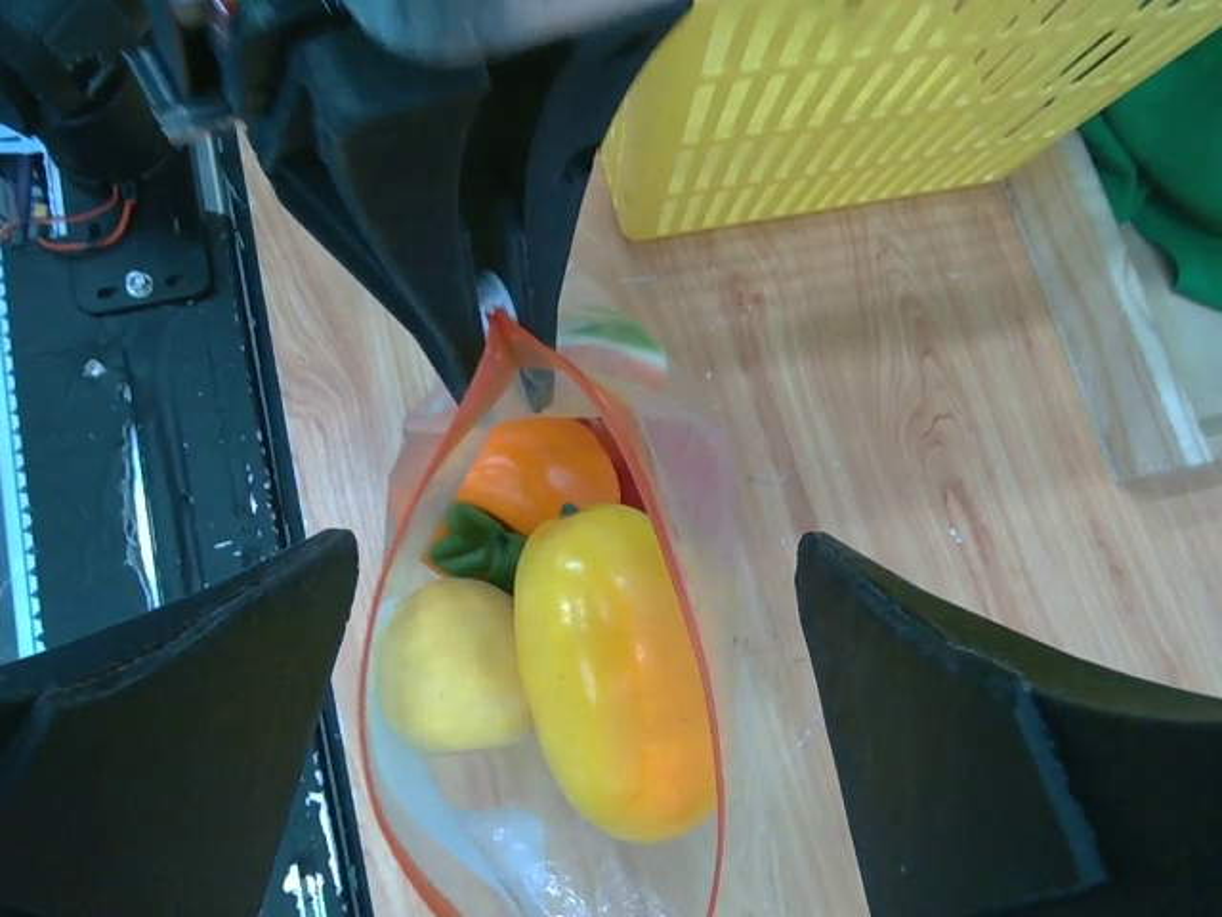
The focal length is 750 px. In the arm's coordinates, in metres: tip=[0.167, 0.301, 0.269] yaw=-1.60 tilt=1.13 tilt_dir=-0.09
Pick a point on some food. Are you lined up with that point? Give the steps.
Food: at (613, 686)
Going straight down, the gripper lands at: (551, 583)
Offset right in the picture: about 0.019 m
Offset up in the picture: about -0.029 m
Picture right, in the arm's axes = (cos(yaw), sin(yaw)) = (cos(-1.60), sin(-1.60)) = (-0.029, -1.000)
Picture up, in the arm's axes = (-sin(yaw), cos(yaw)) = (1.000, -0.029)
Move = offset right * picture right + offset up * picture up = 0.019 * (-0.029, -1.000) + (-0.029) * (1.000, -0.029) = (-0.030, -0.018) m
Target = tip + move = (0.167, 0.301) + (-0.030, -0.018) = (0.137, 0.283) m
Distance to move = sqrt((-0.030)^2 + (-0.018)^2) = 0.035 m
Lined up (within 0.02 m)? 0.035 >= 0.02, so no
